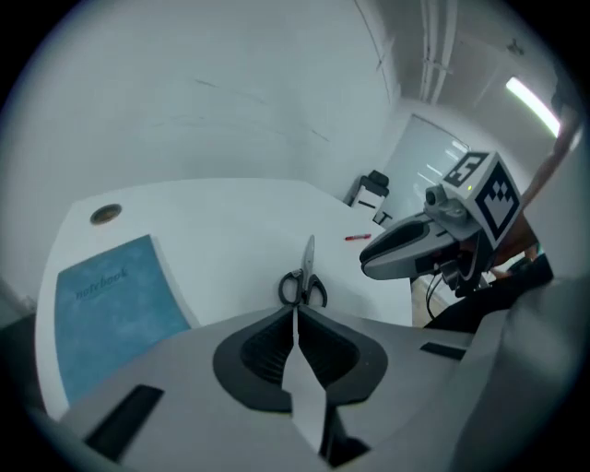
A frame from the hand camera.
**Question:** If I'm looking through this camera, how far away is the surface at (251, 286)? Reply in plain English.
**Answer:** The surface at (251, 286) sits 0.153m from the camera.

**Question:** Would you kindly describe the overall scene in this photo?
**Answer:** A white table stands against a pale wall, with a blue notebook, a small round object, scissors and a small red item on it. The camera's own gripper is in the foreground, and a second gripper bearing a cube with black-and-white markers is on the right, apparently held by a person.

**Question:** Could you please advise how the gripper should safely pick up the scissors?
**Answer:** By the black handles, keeping the blades closed.

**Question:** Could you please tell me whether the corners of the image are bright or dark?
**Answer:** Dark, with heavy vignetting.

